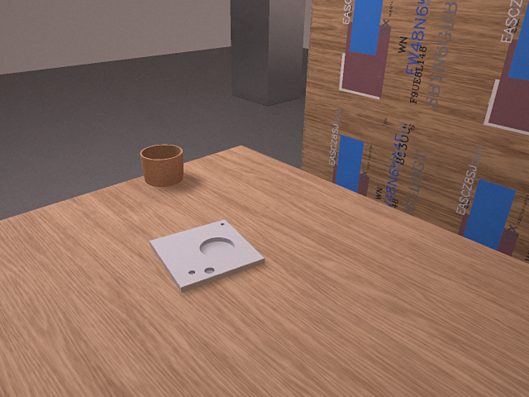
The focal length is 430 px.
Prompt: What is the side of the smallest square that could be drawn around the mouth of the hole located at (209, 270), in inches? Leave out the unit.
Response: 0.5

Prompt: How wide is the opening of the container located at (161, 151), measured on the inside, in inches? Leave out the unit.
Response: 2.6

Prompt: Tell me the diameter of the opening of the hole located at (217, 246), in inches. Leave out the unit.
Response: 1.8

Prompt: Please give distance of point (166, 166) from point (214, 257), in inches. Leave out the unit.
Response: 9.4

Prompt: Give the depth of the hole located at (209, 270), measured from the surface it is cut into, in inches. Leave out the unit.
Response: 0.2

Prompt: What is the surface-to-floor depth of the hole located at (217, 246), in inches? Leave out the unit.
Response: 0.3

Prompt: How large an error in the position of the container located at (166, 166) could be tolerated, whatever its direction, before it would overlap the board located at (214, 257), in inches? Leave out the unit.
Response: 6.2

